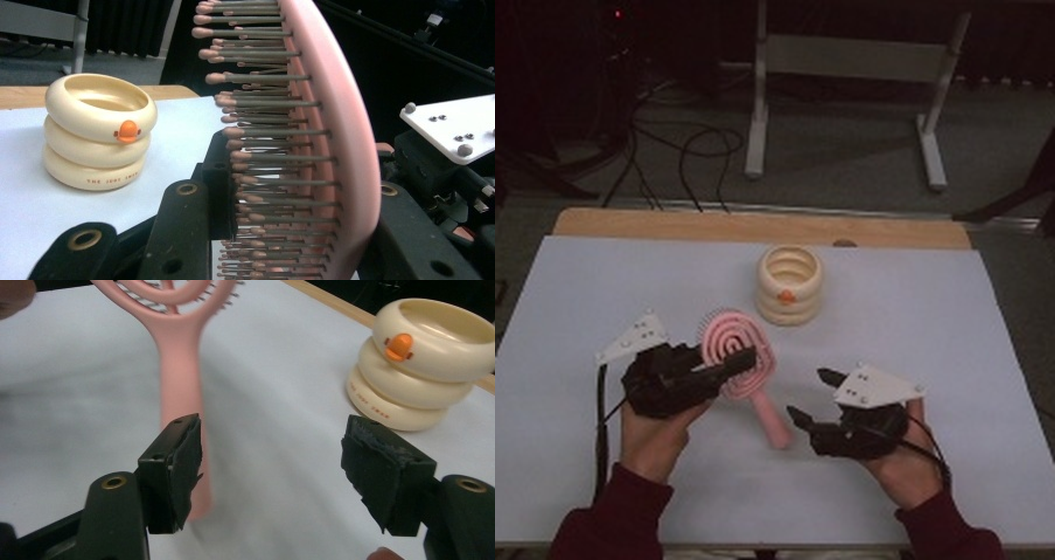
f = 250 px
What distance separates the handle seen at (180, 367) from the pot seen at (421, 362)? 7.3 in
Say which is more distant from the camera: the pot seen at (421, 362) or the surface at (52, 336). The surface at (52, 336)
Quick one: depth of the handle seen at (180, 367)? 5.1 in
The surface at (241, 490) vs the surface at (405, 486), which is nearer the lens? The surface at (405, 486)
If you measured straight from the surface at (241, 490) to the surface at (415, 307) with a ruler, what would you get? 9.4 in
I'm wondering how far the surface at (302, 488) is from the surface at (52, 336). 13.4 in
